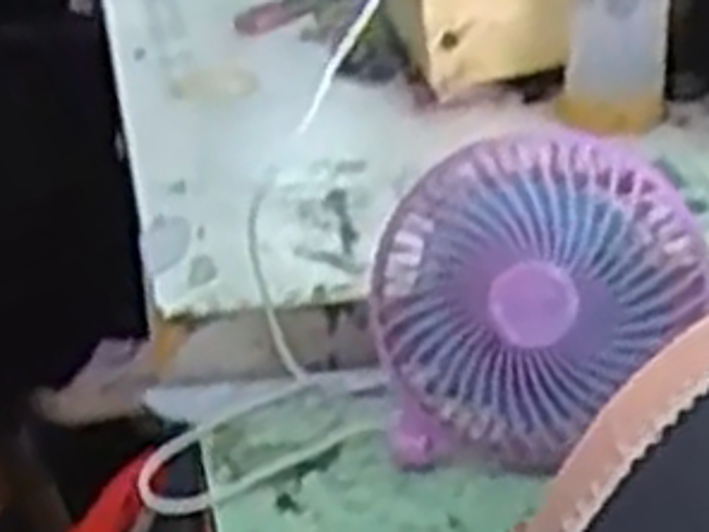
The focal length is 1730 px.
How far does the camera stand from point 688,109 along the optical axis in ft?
3.040

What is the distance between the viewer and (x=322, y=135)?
865 mm

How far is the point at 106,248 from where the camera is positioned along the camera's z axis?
1.255 meters

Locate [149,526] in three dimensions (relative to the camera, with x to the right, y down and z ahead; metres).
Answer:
(-0.087, 0.110, 0.724)

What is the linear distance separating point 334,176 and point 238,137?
0.191 ft

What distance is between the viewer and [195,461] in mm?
708

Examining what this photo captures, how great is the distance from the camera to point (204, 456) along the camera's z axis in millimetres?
708

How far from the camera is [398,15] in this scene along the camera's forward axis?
3.214 ft

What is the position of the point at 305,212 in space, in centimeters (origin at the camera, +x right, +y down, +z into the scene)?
(-2.4, -2.6, 83.7)

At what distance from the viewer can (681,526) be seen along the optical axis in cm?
48.5

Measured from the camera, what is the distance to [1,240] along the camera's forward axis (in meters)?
1.194

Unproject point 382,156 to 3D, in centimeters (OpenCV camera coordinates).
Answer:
(1.3, -5.5, 88.2)

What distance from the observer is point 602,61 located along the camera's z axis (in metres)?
0.911
